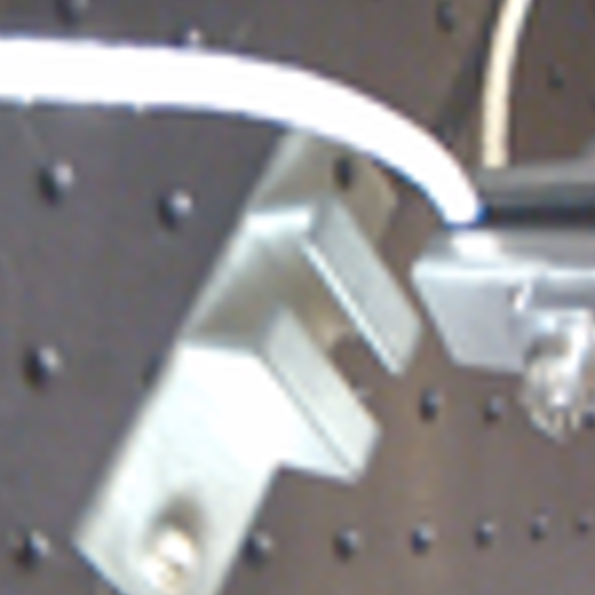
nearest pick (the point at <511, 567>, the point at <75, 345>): The point at <75, 345>
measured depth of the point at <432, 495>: 20 cm
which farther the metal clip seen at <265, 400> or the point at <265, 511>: The point at <265, 511>
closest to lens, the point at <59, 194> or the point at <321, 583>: The point at <59, 194>
